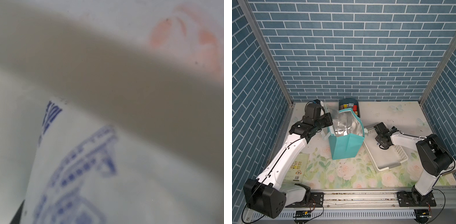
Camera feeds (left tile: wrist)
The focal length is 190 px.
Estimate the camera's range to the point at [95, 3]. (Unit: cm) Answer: It's roughly 9.2 centimetres from the lens.
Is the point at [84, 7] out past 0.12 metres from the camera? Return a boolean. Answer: false
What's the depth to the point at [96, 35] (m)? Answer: Looks like 0.093 metres.
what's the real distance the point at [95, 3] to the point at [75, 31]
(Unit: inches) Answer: Best guess: 0.6 inches.
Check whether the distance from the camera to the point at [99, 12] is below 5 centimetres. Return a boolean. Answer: false
